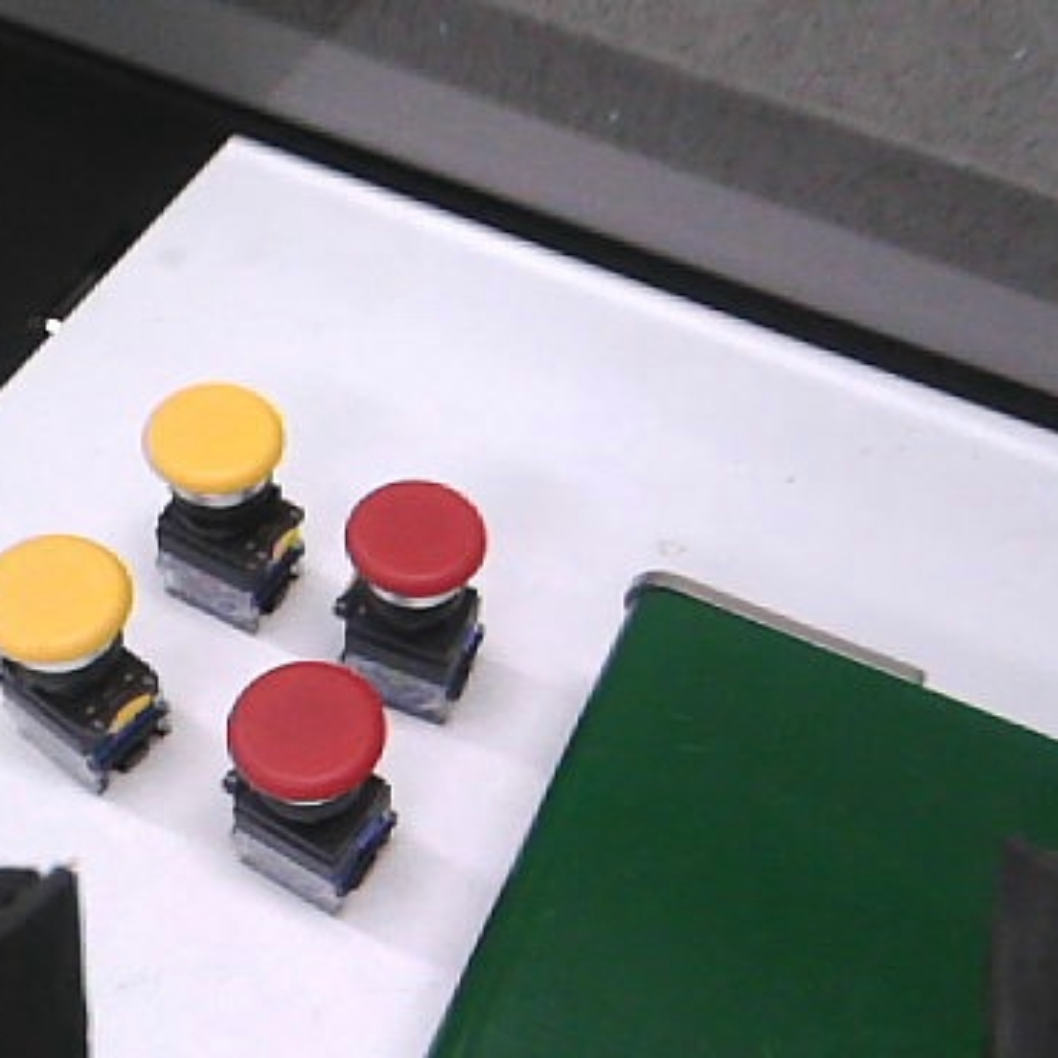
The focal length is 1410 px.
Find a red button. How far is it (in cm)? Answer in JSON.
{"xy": [306, 731], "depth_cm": 33.7}
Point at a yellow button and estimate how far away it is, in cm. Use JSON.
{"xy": [56, 596], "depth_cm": 35.2}
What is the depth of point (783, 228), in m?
0.509
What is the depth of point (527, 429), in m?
0.498
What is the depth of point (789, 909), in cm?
33.3
